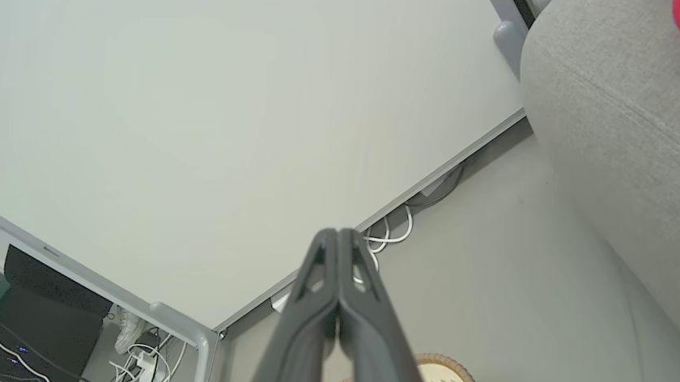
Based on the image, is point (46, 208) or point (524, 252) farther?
point (46, 208)

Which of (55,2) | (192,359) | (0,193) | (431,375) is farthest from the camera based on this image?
(192,359)

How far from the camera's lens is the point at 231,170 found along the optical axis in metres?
0.773

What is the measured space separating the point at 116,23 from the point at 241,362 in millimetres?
784

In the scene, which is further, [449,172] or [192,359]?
[192,359]

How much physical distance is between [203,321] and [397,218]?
56.4 cm

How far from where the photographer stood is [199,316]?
3.235ft

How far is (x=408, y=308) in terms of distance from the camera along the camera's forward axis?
0.723 m

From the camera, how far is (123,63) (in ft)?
2.150

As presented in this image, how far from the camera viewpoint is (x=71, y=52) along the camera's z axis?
0.639 meters

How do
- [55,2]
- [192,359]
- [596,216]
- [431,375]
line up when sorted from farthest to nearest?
1. [192,359]
2. [55,2]
3. [431,375]
4. [596,216]

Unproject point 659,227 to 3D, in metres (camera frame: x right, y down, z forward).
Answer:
(0.202, 0.023, 0.242)

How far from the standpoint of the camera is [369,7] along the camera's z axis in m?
0.643

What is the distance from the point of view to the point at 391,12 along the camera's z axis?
65.0cm

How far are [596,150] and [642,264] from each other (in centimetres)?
10.0

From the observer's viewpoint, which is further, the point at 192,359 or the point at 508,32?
the point at 192,359

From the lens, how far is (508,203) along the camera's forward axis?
2.401ft

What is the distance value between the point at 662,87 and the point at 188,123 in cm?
67.2

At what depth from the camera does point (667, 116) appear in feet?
0.758

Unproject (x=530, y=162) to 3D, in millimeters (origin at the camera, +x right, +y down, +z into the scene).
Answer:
(366, -55, 762)

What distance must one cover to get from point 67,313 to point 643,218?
2.099 m

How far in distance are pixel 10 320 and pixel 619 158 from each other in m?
2.055

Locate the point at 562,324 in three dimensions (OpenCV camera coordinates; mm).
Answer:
(304, 183, 522)
